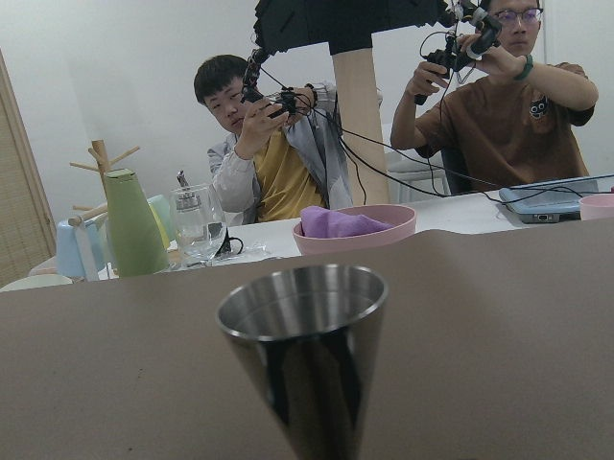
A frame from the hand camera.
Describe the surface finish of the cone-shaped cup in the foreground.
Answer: It has a smooth, shiny metallic finish with dark reflections.
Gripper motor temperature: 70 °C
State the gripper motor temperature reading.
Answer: 70 °C
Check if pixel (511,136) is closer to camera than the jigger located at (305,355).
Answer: No
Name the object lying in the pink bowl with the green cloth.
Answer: The cloth in the pink bowl is purple, not green, and no other object is clearly visible in it.
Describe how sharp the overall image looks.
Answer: The image is somewhat soft and grainy, without crisp fine detail.
